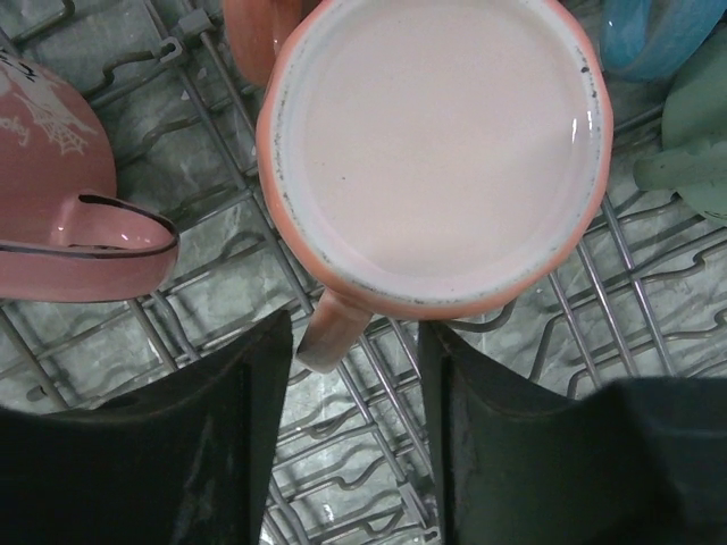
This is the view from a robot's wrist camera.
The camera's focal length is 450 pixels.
distance camera the point at x=73, y=83
(Unit: cm)
The point at x=73, y=83 sits 18.1 cm from the camera.
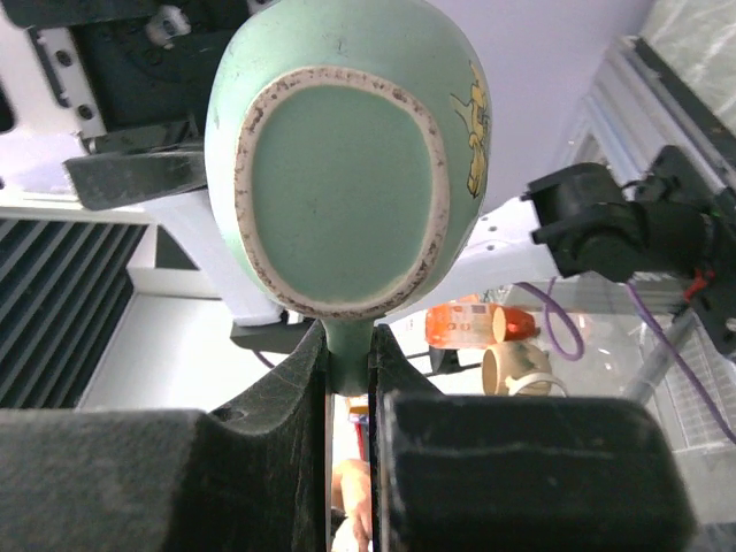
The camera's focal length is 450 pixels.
distance camera the point at x=225, y=147
(Unit: cm)
The point at x=225, y=147 sits 9.4 cm from the camera.
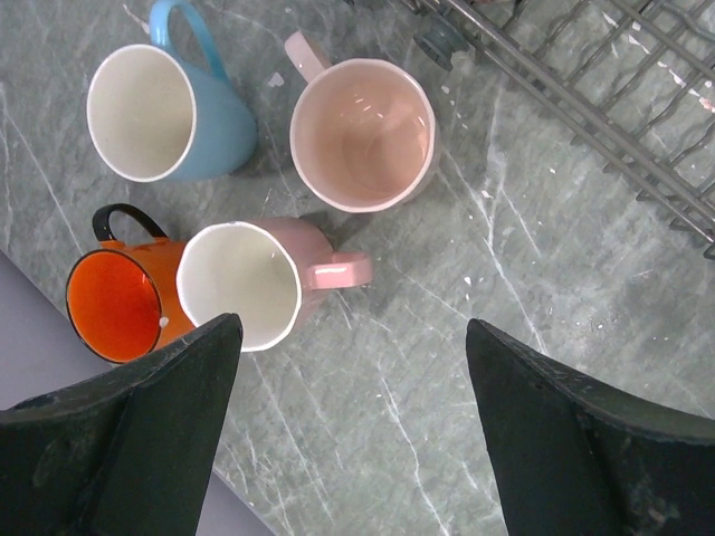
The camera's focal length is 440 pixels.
distance camera the point at x=36, y=182
(Unit: cm)
The point at x=36, y=182 sits 43.1 cm from the camera.
